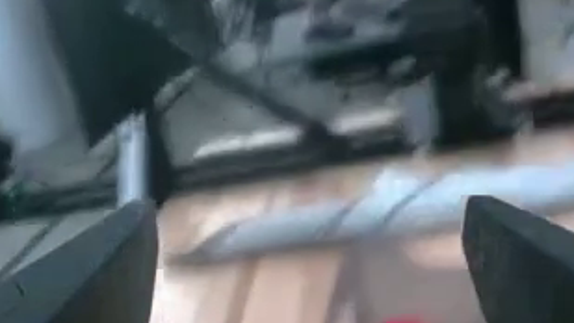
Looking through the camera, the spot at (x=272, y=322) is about 17.9 inches away.
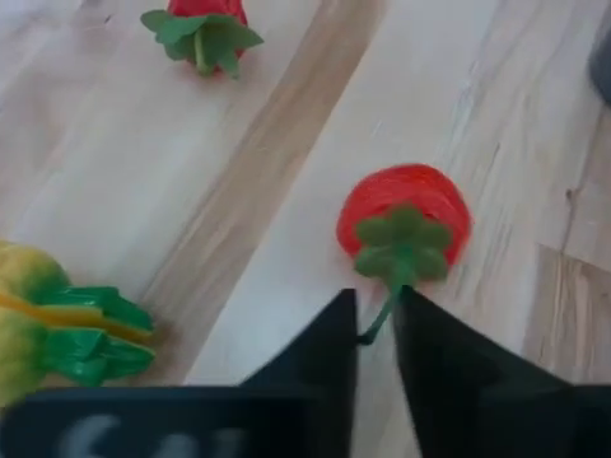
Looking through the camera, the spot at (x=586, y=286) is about 5.4 inches away.
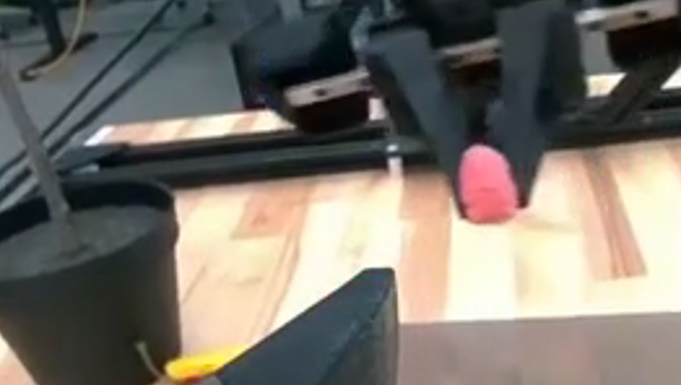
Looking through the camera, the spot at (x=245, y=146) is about 33.5 inches away.
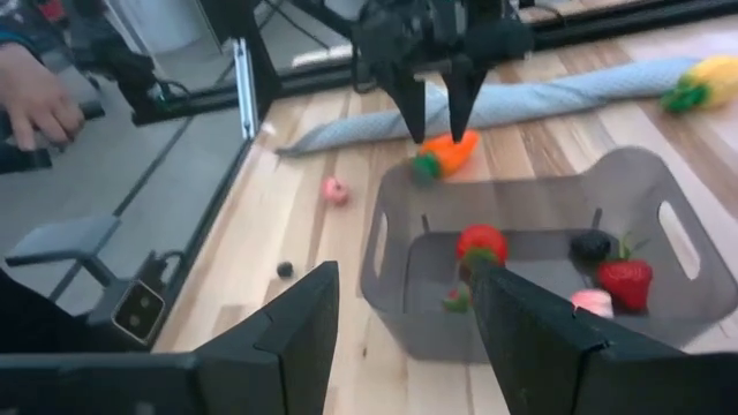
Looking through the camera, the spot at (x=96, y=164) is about 101.2 inches away.
